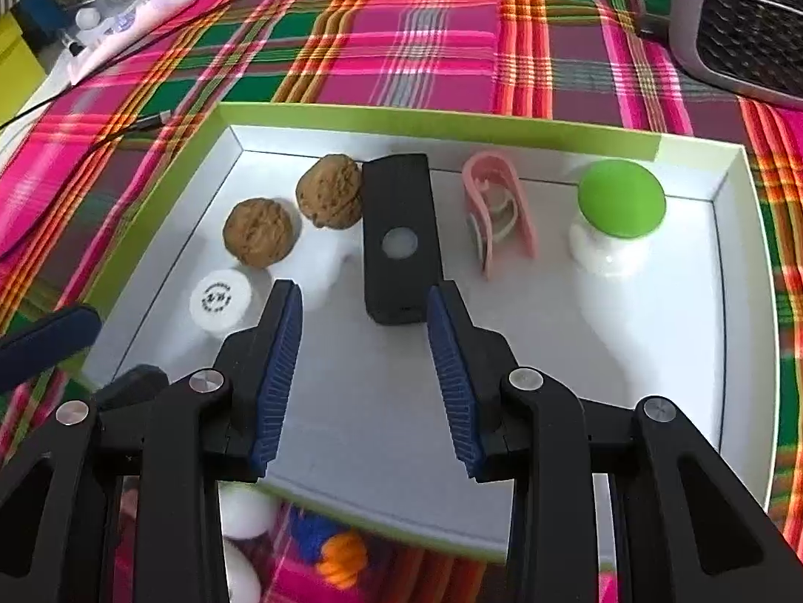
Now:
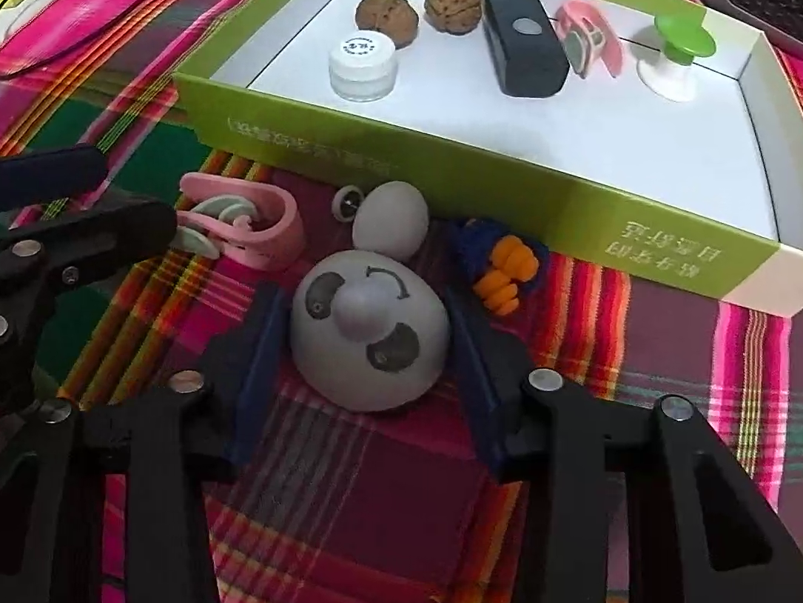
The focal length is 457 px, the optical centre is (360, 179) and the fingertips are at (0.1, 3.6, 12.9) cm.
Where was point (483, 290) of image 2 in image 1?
[321, 572]
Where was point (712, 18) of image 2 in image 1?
[665, 144]
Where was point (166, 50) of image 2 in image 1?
[82, 261]
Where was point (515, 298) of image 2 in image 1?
[351, 579]
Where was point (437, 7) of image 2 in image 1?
[306, 212]
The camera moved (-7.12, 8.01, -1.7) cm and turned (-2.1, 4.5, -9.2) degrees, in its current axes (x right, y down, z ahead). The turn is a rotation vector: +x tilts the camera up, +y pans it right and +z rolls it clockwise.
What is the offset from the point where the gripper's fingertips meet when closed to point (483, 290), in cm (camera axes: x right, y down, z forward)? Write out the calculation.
In image 1: (321, 572)
Lens distortion: too large to triangulate
Estimated depth ≈ 11.8 cm
Right of the camera ≈ 3.3 cm
Down from the camera ≈ 3.0 cm
From the fingertips = (right, down, depth) - fingertips = (3.3, 3.0, 11.8) - (0.1, 3.6, 12.9) = (3.2, -0.6, -1.1) cm
Between the fingers? maybe
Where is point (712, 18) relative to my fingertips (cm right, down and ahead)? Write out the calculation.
In image 1: (665, 144)
Lens distortion: too large to triangulate
Estimated depth ≈ 16.8 cm
Right of the camera ≈ 17.7 cm
Down from the camera ≈ -8.1 cm
From the fingertips = (right, down, depth) - fingertips = (17.7, -8.1, 16.8) - (0.1, 3.6, 12.9) = (17.6, -11.7, 3.9) cm
Between the fingers? no
